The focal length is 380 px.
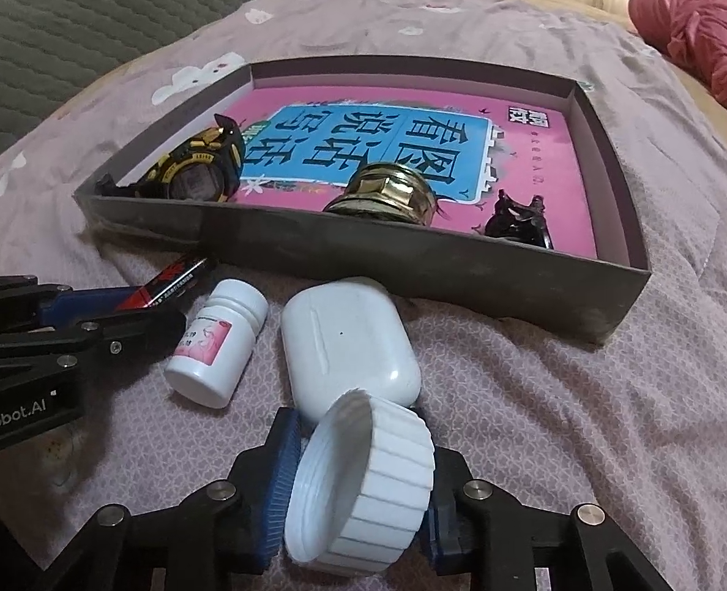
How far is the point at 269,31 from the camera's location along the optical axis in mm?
507

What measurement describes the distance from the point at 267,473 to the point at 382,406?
3.3 centimetres

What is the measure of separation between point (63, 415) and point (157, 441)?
47 mm

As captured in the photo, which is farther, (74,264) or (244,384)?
(74,264)

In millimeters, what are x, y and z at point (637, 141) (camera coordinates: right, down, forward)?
(224, -130, 231)

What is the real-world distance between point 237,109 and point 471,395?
0.998 feet

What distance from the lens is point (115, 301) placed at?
149 millimetres

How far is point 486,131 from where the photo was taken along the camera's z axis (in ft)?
0.742

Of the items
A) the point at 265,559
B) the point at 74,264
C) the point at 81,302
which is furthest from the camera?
the point at 74,264

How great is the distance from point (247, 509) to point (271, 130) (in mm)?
254

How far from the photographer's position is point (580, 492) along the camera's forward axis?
9.6cm

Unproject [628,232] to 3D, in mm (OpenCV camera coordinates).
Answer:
(107, -27, 125)

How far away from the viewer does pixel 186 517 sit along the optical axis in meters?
0.061

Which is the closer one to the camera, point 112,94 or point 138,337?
point 138,337

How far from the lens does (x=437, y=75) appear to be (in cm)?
27.4

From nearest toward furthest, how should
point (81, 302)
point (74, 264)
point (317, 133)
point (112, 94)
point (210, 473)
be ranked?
1. point (210, 473)
2. point (81, 302)
3. point (74, 264)
4. point (317, 133)
5. point (112, 94)

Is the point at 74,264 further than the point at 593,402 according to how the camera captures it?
Yes

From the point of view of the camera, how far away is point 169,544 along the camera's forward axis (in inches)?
2.09

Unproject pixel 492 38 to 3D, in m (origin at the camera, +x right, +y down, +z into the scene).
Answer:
(0.177, -0.354, 0.408)

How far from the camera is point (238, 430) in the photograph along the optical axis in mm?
123

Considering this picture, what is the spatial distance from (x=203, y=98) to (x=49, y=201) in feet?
0.565

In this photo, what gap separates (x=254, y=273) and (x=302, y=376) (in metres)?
0.067

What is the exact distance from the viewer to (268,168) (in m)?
0.214
